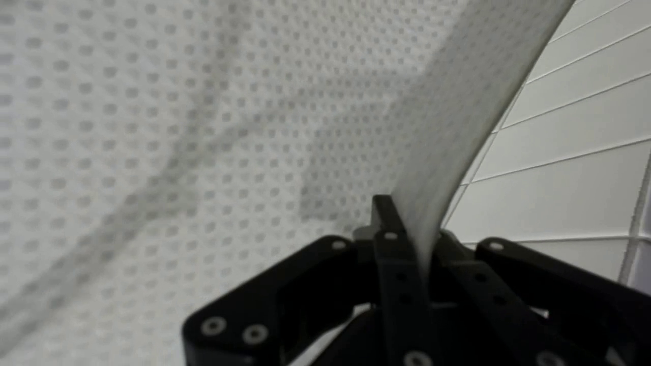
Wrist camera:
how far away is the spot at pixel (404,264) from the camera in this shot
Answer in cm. 10.4cm
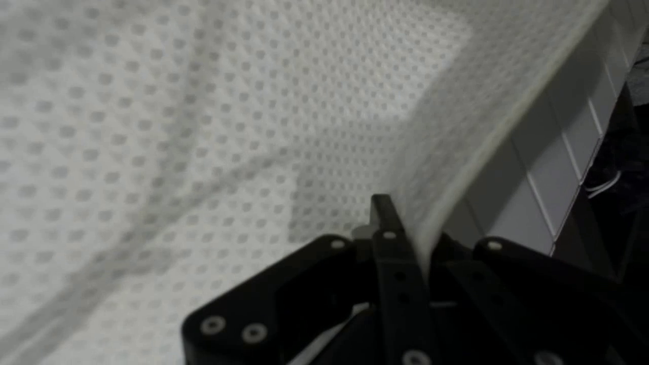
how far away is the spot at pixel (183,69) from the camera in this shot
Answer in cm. 16.4cm
